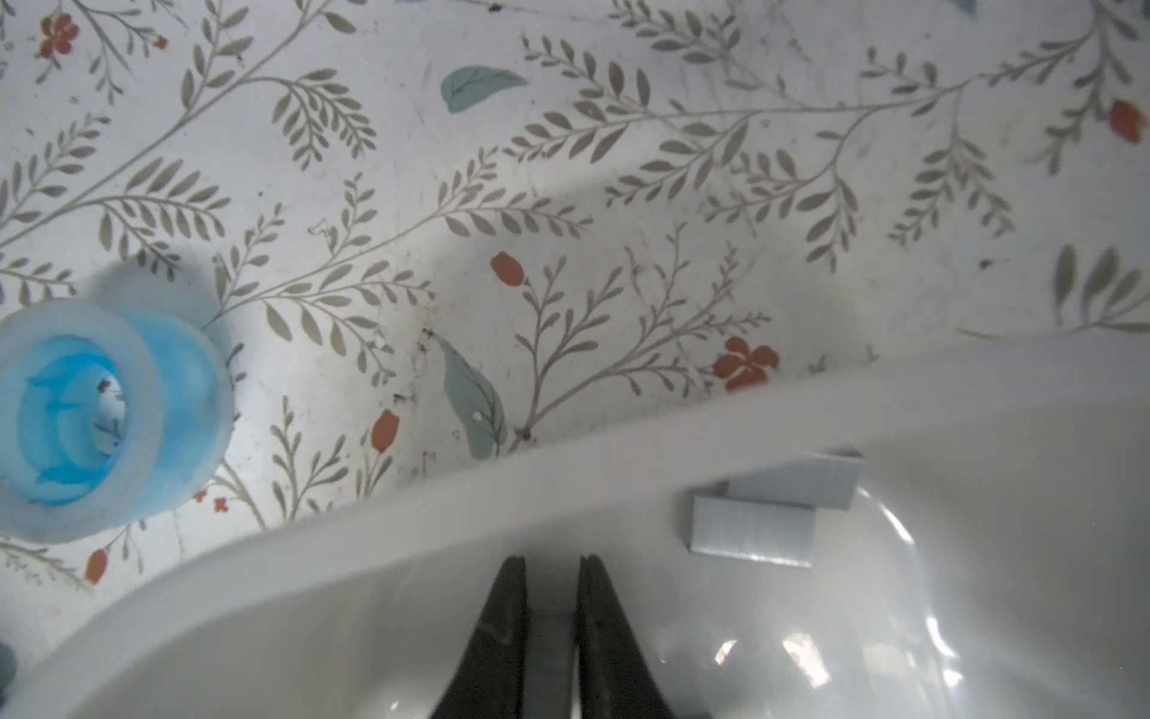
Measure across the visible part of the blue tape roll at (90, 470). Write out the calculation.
True size ≈ 4.6 cm
Edge pixels: (116, 310), (116, 525)
Size in the image = 525 - 310 = 215 px
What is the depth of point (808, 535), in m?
0.09
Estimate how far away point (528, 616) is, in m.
0.10
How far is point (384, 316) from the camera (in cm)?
10.7
